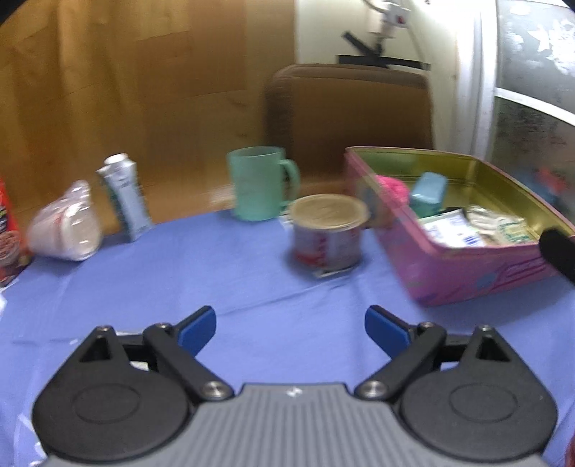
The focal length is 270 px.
The pink tin at 467,266 sits 19.6 centimetres from the camera.
The camera is separated from the blue cloth at 216,273 by 28.0 centimetres.
In camera coordinates, the white tissue pack at 451,230 has a depth of 27.6 centimetres.
Pixel 486,58 sits 38.0 centimetres from the camera.
